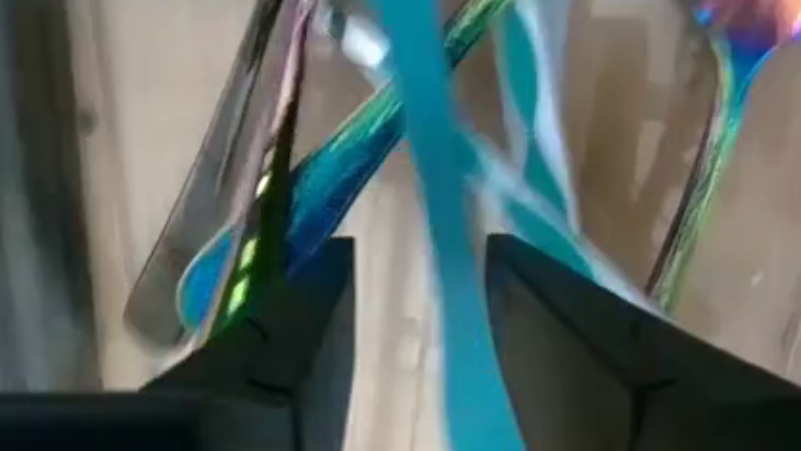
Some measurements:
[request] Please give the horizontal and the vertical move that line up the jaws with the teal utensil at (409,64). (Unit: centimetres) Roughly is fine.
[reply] left: 0 cm, up: 4 cm
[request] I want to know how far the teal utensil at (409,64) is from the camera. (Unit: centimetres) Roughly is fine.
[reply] 9 cm
